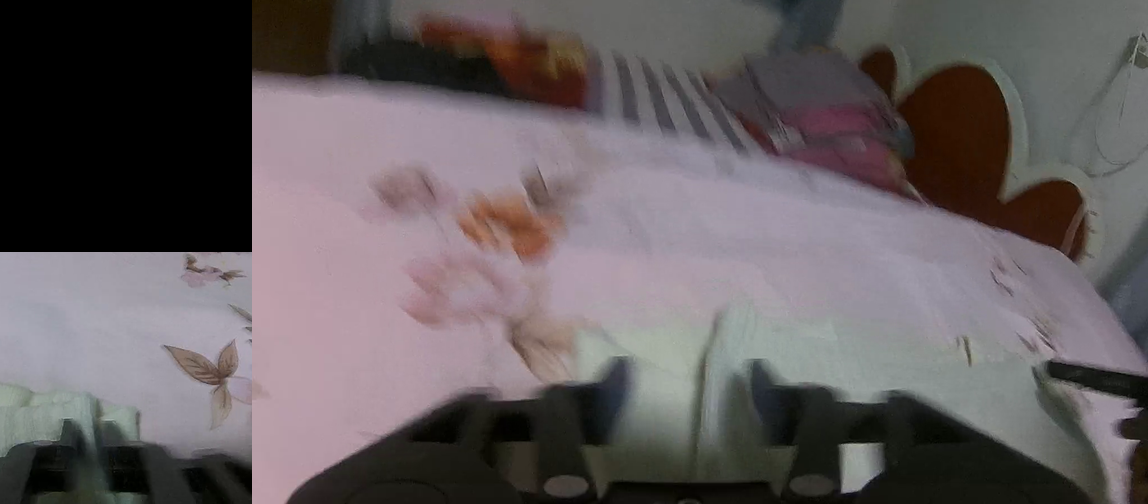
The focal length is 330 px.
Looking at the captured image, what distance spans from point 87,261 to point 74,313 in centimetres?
6.8

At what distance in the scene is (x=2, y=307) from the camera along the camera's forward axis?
23.4 cm

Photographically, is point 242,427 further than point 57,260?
No

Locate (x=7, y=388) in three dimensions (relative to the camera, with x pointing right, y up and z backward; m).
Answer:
(-0.067, -0.007, -0.182)

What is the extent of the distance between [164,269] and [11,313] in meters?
0.126

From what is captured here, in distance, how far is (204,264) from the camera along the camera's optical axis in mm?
269

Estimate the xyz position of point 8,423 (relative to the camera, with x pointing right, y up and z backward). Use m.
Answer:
(-0.055, -0.022, -0.151)

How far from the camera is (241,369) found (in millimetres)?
199

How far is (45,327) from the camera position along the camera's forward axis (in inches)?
8.68

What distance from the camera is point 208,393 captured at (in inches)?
7.44

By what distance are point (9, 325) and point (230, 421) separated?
0.516 ft

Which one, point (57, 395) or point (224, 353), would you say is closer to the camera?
point (57, 395)

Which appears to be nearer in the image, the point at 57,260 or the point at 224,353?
the point at 224,353

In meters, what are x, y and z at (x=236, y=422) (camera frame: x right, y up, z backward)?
(0.061, -0.025, -0.177)

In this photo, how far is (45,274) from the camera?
0.259 meters

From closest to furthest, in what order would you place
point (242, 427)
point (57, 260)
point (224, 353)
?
point (242, 427) < point (224, 353) < point (57, 260)

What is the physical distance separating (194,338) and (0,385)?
0.125 metres

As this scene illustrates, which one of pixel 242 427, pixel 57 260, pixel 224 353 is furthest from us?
pixel 57 260

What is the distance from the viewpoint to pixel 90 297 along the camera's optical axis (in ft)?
0.789

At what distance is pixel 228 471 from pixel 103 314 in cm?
16.7

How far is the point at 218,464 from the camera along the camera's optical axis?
87 millimetres

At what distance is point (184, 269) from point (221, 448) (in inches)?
6.24

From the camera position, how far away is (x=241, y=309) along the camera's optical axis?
0.233m
